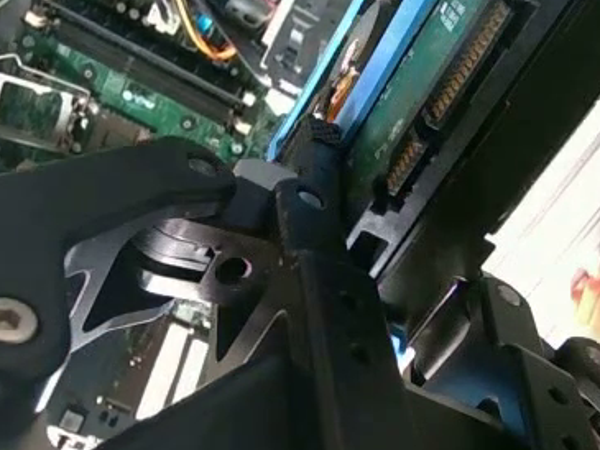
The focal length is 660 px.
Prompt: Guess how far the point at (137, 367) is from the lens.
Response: The camera sees the point at (137, 367) at a depth of 48.5 centimeters.

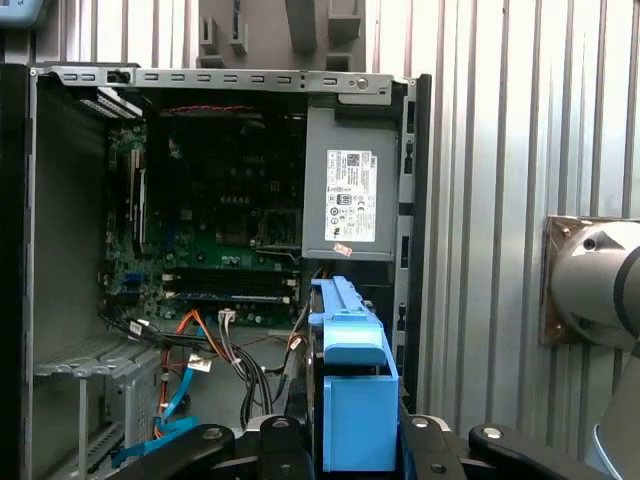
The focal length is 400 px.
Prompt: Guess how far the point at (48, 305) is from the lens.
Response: The camera sees the point at (48, 305) at a depth of 39.2 centimeters.

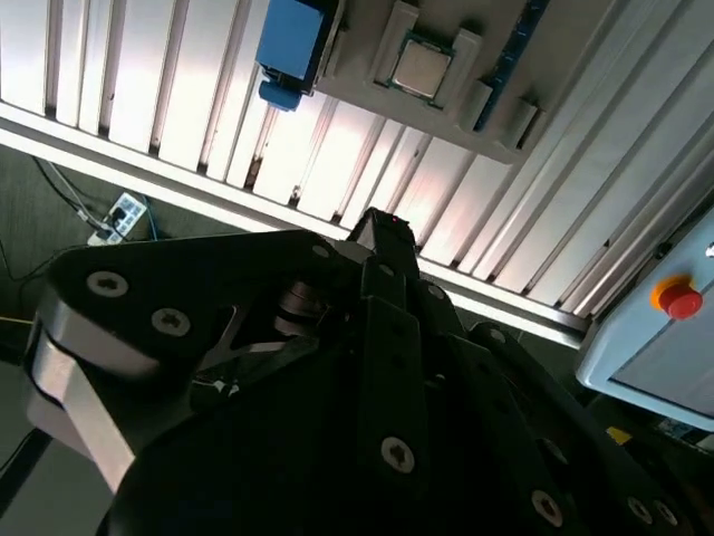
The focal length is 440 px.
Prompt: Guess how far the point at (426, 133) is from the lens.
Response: The camera sees the point at (426, 133) at a depth of 34.3 centimeters.

